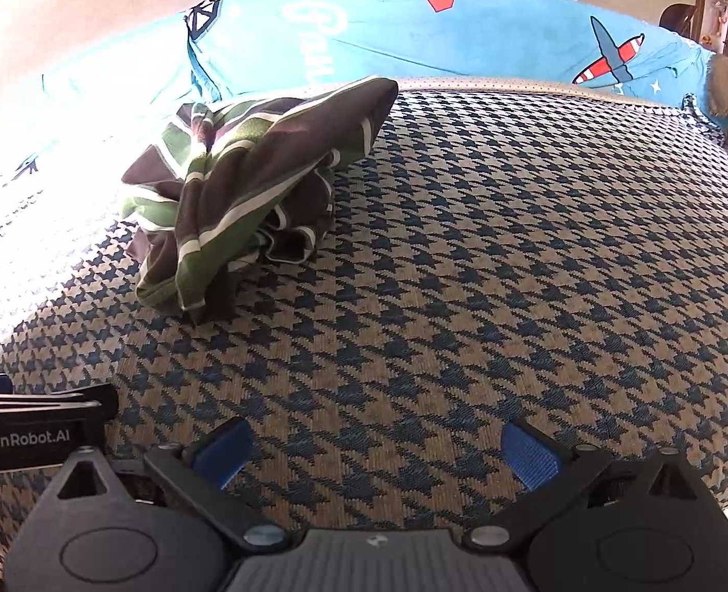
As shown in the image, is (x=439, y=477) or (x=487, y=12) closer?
(x=439, y=477)

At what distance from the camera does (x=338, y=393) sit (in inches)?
6.95

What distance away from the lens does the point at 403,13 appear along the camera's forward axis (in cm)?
42.0

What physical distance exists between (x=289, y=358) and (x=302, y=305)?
0.119 ft

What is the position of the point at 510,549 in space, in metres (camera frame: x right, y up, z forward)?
(0.023, -0.040, 0.048)

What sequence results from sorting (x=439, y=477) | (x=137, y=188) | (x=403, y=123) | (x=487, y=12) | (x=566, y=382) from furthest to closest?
1. (x=487, y=12)
2. (x=403, y=123)
3. (x=137, y=188)
4. (x=566, y=382)
5. (x=439, y=477)

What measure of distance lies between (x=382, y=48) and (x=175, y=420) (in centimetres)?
50.0

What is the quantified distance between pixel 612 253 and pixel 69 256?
0.462 m

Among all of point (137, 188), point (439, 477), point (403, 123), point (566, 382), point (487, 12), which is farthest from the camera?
point (487, 12)

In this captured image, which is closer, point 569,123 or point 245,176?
point 245,176

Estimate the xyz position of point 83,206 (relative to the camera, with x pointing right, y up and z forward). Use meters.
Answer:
(-0.318, 0.109, 0.341)

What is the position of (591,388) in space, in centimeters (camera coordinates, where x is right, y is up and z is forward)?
(11.5, -4.4, 16.4)

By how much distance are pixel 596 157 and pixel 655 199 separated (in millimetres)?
79

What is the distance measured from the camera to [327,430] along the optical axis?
163 mm

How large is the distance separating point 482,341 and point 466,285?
0.130ft

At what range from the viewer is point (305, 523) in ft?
0.446

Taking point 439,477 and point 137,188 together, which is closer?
point 439,477

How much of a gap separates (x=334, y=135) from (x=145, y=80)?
425mm

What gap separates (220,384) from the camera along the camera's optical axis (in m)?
0.185

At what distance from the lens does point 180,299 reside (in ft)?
0.562

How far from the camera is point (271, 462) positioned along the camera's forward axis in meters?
0.155

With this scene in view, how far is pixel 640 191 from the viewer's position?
0.945 feet

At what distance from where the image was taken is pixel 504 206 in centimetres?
27.5
